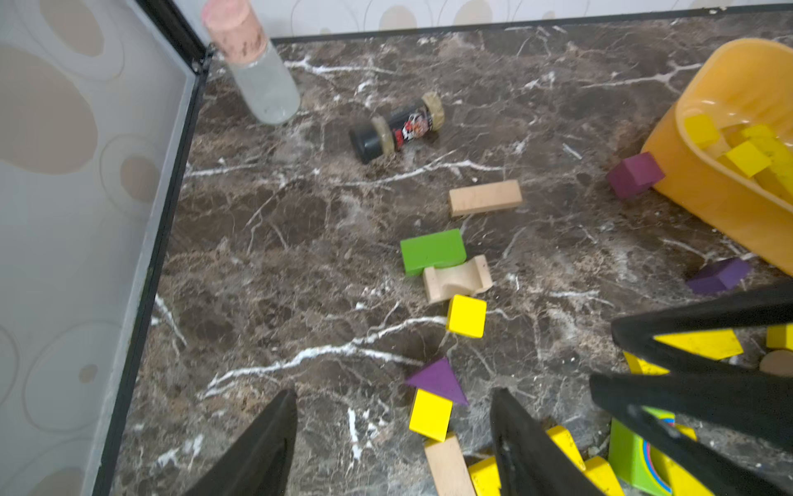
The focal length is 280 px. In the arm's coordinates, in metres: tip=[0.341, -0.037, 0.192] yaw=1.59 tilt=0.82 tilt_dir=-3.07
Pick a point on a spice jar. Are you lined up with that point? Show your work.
Spice jar: at (397, 126)
Going straight down, the gripper lands at: (404, 371)
Error right in the picture ~ -0.003 m
Error up in the picture ~ 0.235 m
Picture right, in the arm's axes = (cos(yaw), sin(yaw)) = (cos(1.59), sin(1.59)) = (-0.019, 1.000)
Picture up, in the arm's axes = (-sin(yaw), cos(yaw)) = (-1.000, -0.019)
Move = error right * picture right + error up * picture up = -0.003 * (-0.019, 1.000) + 0.235 * (-1.000, -0.019) = (-0.235, -0.007) m
New position = tip + move = (0.341, -0.037) + (-0.235, -0.007) = (0.106, -0.044) m
Length of the move = sqrt((-0.235)**2 + (-0.007)**2) = 0.235 m
Lined up (within 0.02 m)? 0.235 >= 0.02, so no
